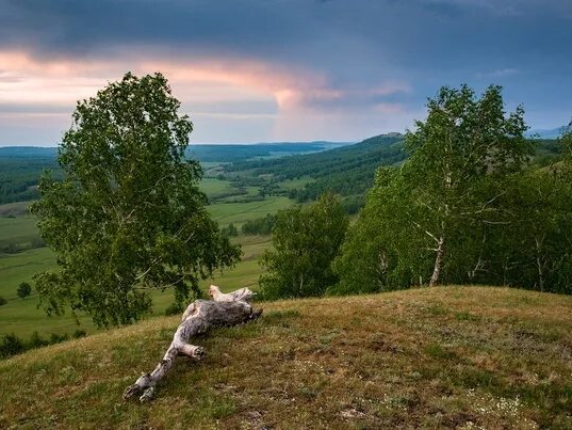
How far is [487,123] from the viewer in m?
41.3

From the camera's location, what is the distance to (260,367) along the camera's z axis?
692 inches

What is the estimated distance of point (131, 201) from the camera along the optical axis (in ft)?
117

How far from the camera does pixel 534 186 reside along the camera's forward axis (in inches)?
1816

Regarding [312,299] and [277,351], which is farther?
[312,299]

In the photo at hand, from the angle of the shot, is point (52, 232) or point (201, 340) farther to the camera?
point (52, 232)

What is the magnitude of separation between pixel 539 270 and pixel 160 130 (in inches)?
1692

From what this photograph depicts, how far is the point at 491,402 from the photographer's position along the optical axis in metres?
15.0

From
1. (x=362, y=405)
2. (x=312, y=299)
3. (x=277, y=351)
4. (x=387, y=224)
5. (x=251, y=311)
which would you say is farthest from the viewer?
(x=387, y=224)

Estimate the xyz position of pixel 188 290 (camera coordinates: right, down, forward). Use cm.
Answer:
(-750, 579, 3774)

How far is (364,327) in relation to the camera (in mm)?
22468

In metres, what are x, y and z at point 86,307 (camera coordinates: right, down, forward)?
(-13.66, 6.36, 33.95)

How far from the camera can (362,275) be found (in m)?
56.8

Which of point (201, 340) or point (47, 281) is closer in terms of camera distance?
point (201, 340)

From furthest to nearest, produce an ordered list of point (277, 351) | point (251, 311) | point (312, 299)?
point (312, 299), point (251, 311), point (277, 351)

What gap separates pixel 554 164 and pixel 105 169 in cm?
4667

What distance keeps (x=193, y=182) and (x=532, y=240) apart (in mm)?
36848

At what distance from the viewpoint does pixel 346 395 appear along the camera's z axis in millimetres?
15280

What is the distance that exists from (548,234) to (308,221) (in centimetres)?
2908

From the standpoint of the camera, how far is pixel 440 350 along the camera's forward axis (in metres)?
19.2

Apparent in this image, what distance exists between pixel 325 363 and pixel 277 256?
154 ft

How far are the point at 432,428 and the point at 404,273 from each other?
4022 centimetres

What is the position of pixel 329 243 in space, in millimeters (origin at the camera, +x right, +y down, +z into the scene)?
(5956, 3922, 66776)
